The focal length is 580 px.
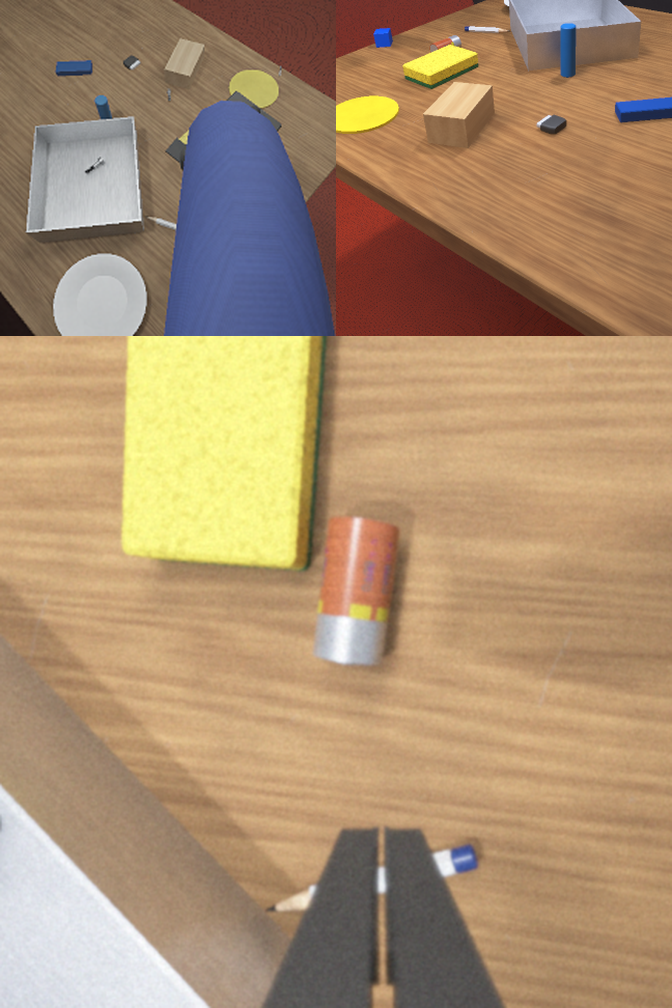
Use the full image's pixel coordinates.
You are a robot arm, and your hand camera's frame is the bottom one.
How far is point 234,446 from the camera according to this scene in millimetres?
208

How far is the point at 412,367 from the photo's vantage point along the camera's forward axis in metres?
0.216

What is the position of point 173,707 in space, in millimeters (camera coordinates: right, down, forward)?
(-68, 15, 249)

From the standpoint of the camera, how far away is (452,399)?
0.700 ft

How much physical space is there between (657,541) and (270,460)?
0.140 meters

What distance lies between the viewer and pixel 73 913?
0.266m

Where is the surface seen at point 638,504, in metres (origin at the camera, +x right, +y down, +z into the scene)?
(0.108, -0.060, 0.201)

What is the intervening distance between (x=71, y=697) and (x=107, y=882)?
0.304ft

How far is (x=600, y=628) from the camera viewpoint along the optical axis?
0.208 metres

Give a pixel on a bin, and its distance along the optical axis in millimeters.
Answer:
(33, 930), 271 millimeters

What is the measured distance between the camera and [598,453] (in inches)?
8.00

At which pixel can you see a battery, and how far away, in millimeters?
(356, 590), 201 millimeters

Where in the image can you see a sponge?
(224,416)

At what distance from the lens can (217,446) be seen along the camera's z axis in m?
0.209

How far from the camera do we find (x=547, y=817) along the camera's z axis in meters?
0.217
